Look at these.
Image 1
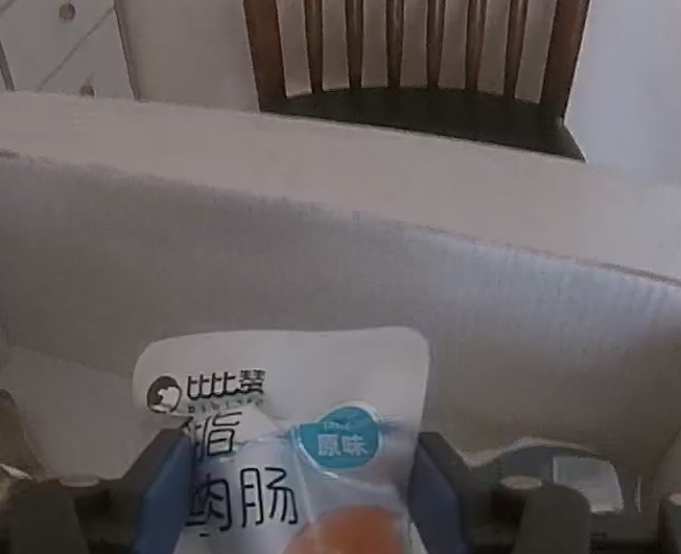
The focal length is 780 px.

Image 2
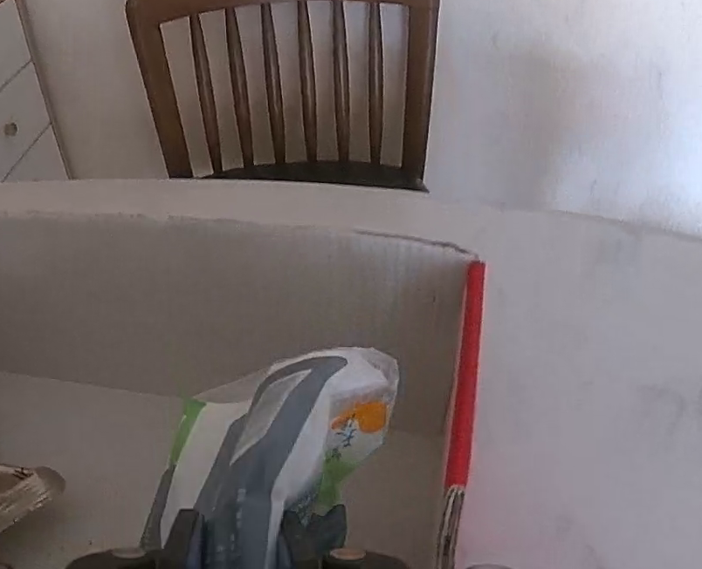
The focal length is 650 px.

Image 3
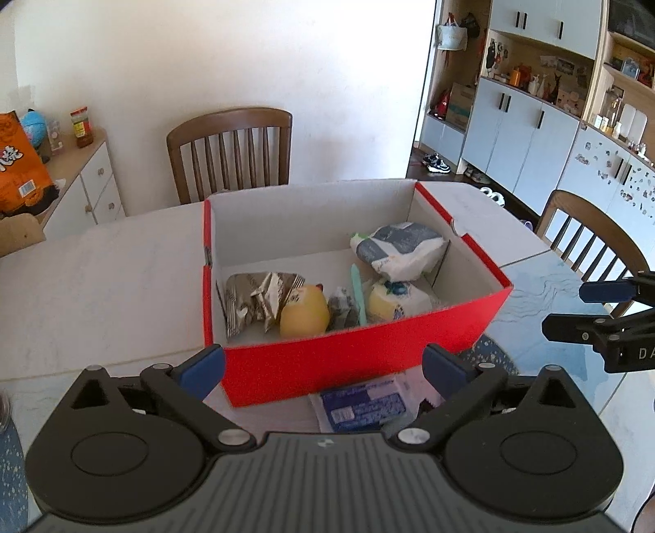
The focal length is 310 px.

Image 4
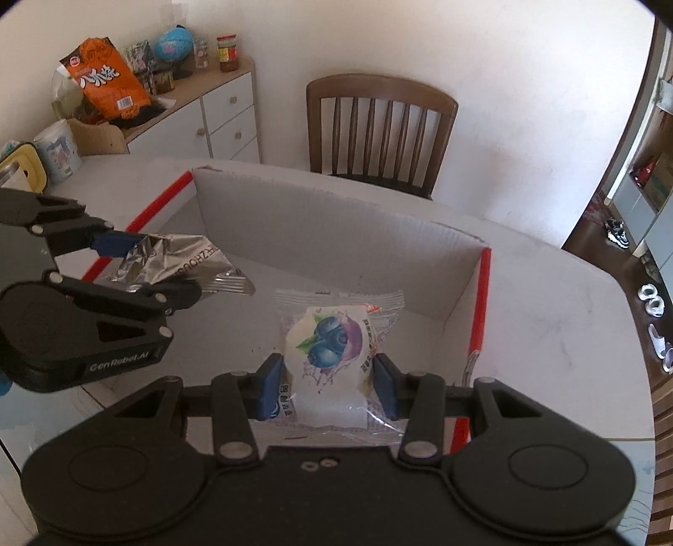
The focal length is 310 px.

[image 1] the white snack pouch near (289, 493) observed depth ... 14 cm.
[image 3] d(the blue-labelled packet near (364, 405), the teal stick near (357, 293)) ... 13 cm.
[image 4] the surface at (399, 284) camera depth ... 28 cm.
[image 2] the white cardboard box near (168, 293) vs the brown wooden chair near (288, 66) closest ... The white cardboard box.
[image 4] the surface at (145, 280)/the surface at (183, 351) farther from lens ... The surface at (183, 351).
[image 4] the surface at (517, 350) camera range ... 28 cm.
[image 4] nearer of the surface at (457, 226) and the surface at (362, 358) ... The surface at (362, 358).
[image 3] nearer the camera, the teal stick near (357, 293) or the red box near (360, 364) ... The red box.
